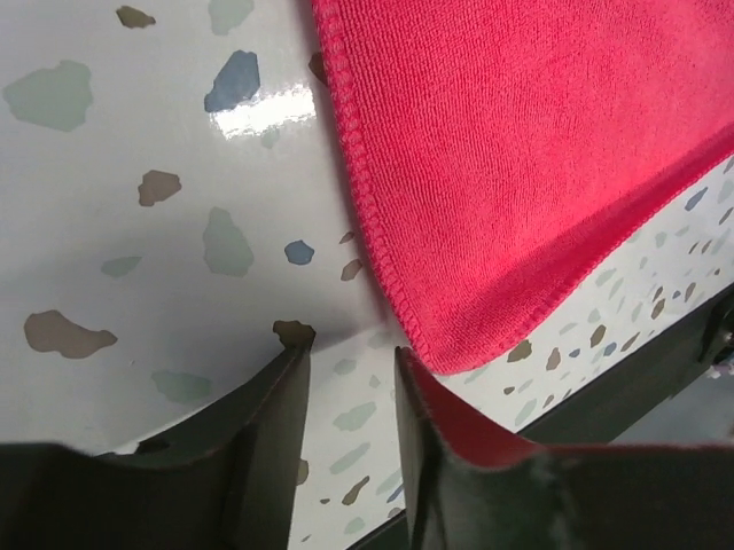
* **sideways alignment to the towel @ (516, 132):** Right: 6 cm.
